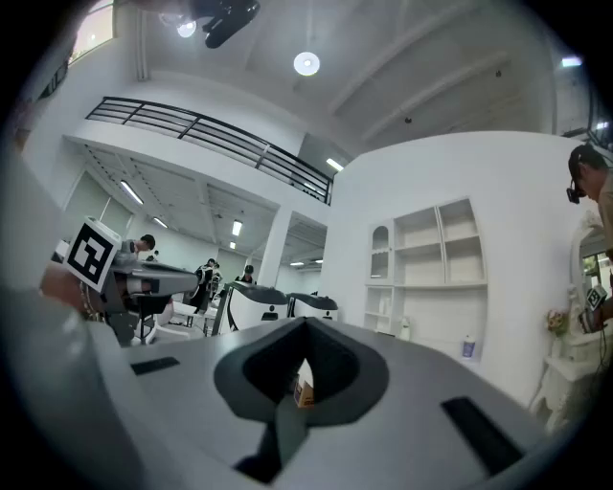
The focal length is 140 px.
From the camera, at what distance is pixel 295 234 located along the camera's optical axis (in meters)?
4.15

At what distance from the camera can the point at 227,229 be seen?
4.34m

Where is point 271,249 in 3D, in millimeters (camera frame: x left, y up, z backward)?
(554, -48, -2097)

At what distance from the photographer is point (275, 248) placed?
213.2 cm

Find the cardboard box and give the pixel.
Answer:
(304, 388)

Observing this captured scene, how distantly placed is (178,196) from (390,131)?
6.22 metres

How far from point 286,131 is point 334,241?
3.18 metres

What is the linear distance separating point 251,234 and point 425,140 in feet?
15.38

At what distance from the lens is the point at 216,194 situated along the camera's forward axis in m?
2.65

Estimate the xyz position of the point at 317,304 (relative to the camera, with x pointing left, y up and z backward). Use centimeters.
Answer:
(-9.3, -63.0, -147.7)

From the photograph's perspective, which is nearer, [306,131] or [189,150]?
[189,150]

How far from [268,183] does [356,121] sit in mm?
3766

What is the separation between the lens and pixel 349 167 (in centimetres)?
277.5

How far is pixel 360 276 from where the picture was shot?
172.2 cm

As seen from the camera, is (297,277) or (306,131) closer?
(306,131)

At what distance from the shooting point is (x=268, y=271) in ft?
6.60

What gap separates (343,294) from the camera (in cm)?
187.2
